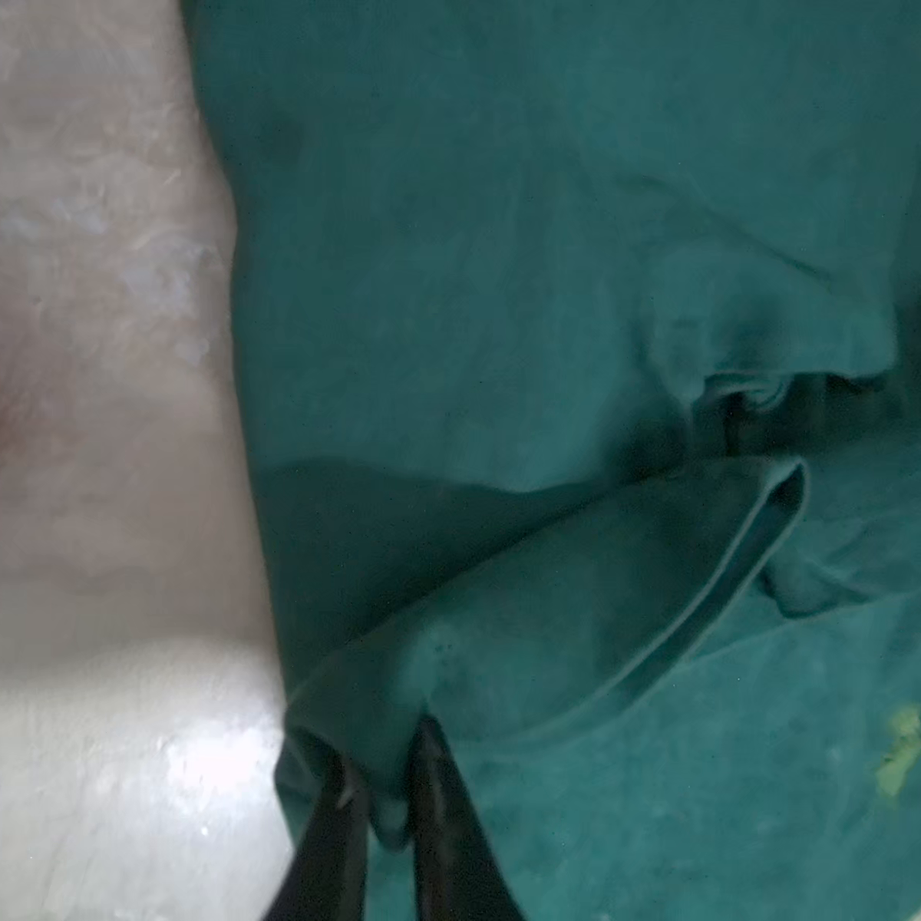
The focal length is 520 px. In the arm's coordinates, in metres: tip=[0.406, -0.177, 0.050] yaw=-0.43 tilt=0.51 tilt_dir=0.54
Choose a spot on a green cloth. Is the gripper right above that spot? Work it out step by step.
Green cloth: pixel (652, 311)
Spot straight below the gripper: (390, 744)
Gap right in the image: about 0.071 m
Gap up in the image: about 0.079 m
Image right, in the arm's axes = (cos(yaw), sin(yaw)) = (cos(-0.43), sin(-0.43)) = (0.909, -0.417)
Image up, in the arm's axes = (-sin(yaw), cos(yaw)) = (0.417, 0.909)
Move = gap right * image right + gap up * image up = 0.071 * (0.909, -0.417) + 0.079 * (0.417, 0.909) = (0.097, 0.042) m
New position = tip + move = (0.406, -0.177) + (0.097, 0.042) = (0.503, -0.135) m
Length of the move = sqrt(0.097^2 + 0.042^2) = 0.106 m
Lined up (within 0.02 m)? 0.106 >= 0.02, so no
